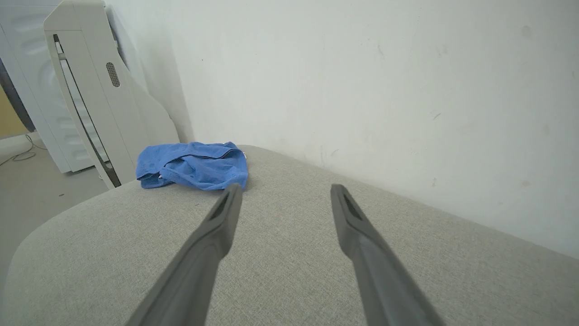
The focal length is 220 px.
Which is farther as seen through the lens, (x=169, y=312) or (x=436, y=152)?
(x=436, y=152)

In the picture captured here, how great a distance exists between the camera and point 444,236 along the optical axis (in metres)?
0.295

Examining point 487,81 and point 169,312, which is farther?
point 487,81

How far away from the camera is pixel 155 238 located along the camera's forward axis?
0.296m

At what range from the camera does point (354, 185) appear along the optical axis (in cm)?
42.3

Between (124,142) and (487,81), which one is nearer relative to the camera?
(487,81)

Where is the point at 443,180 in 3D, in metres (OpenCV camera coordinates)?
(0.296, 0.035, 0.421)

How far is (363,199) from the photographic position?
1.221ft

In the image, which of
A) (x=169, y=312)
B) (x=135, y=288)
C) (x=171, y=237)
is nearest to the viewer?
(x=169, y=312)

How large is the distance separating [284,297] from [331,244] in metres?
0.086

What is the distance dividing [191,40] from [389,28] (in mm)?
714

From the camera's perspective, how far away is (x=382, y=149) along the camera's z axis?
0.479 meters

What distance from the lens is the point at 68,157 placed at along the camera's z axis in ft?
4.267

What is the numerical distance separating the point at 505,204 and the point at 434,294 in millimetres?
278

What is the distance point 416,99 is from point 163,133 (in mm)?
1047

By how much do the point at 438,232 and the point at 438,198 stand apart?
0.167 m

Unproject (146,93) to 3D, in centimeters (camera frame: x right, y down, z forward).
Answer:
(-59.8, -29.2, 93.9)

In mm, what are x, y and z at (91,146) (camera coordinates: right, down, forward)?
(-768, -62, 854)

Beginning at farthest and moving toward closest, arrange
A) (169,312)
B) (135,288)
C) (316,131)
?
(316,131) > (135,288) > (169,312)

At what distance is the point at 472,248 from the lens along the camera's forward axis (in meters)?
0.275

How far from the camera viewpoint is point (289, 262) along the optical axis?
0.250 m

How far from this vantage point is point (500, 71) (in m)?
0.310

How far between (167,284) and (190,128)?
116.9 centimetres
